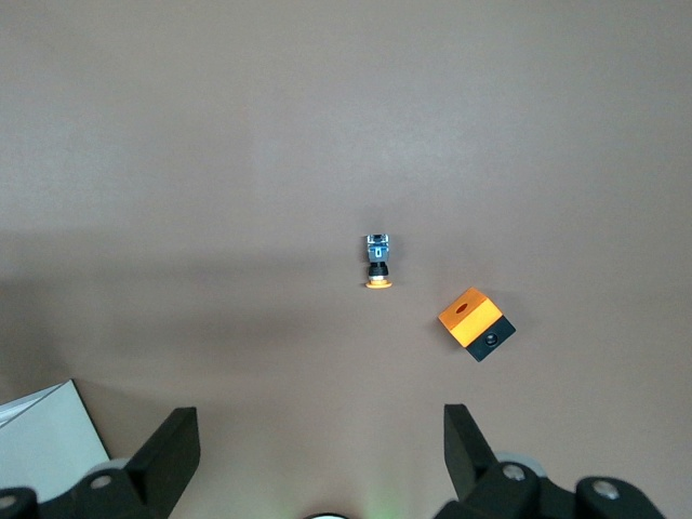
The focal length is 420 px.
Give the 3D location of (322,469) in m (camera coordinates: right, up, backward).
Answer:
(-0.043, -0.350, -0.698)

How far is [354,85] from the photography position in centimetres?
59.3

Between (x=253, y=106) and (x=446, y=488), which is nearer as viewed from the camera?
(x=253, y=106)

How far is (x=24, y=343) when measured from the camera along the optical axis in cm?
64.2

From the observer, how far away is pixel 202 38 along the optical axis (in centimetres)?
57.7

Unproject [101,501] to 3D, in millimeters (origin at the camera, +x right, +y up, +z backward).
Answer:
(-58, -56, -96)

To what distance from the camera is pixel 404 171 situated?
2.020 feet

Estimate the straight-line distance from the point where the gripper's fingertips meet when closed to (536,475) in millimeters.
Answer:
83

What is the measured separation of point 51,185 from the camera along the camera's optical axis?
0.606 meters

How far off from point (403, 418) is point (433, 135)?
450 mm

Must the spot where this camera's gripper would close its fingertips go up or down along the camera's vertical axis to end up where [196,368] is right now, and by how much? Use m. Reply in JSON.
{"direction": "down", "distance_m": 0.109}

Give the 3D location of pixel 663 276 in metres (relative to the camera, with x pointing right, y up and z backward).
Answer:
(0.495, -0.024, -0.652)

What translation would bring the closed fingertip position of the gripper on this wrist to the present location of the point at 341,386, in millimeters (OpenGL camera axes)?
(-1, -142, -508)

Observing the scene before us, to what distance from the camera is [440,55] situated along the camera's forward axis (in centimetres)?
58.9

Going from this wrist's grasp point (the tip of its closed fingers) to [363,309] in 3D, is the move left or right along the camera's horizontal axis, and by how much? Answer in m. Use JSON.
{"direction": "right", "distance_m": 0.034}

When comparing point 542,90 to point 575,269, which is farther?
point 575,269

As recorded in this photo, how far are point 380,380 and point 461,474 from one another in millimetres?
556

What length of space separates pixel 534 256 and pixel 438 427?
31.8cm

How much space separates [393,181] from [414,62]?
0.553 feet

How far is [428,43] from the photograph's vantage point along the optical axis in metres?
0.586

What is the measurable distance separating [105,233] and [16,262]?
14.3cm

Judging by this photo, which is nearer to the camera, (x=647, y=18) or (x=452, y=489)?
(x=647, y=18)

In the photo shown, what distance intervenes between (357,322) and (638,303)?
0.448m

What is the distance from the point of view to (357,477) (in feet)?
2.305

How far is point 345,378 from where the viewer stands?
670 mm
